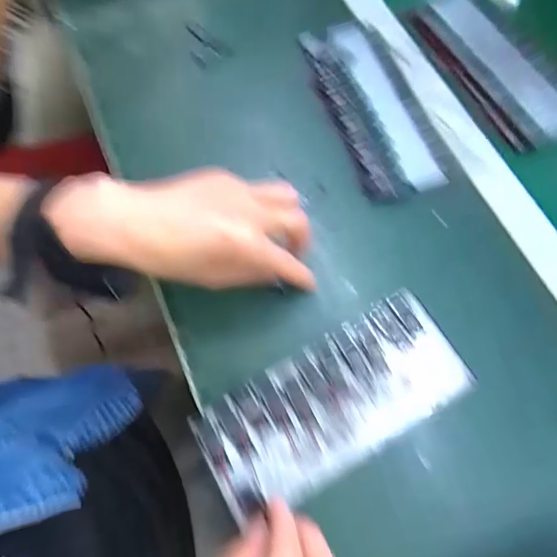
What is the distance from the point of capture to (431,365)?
0.304 meters

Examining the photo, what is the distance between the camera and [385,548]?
27.2 centimetres

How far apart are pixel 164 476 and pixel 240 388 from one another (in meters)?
0.167

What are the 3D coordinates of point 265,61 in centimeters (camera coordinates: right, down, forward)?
(-1.5, -25.8, 47.1)

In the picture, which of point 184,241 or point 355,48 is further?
point 355,48

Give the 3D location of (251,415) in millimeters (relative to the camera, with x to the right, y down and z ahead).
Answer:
(-20, 100, 290)

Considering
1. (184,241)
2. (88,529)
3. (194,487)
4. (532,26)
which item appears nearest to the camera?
(184,241)

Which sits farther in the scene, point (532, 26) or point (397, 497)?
point (532, 26)

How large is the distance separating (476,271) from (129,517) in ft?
1.261

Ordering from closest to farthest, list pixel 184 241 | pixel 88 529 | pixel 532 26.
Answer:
1. pixel 184 241
2. pixel 88 529
3. pixel 532 26

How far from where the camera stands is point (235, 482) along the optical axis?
27.4cm

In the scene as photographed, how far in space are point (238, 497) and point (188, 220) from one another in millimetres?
192

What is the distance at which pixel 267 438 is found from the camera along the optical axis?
286 mm

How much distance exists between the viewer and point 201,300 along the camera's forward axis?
338mm

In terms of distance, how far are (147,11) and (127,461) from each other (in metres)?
0.533

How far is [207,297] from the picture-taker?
1.112ft

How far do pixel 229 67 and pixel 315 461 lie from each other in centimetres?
43.6

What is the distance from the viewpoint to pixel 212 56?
44.9cm

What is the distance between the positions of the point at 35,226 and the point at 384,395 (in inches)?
10.57

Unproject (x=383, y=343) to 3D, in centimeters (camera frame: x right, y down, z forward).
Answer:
(8.2, 5.0, 31.0)

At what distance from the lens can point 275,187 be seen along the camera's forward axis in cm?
27.7

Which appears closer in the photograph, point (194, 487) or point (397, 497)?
point (397, 497)

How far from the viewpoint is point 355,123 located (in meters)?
0.379
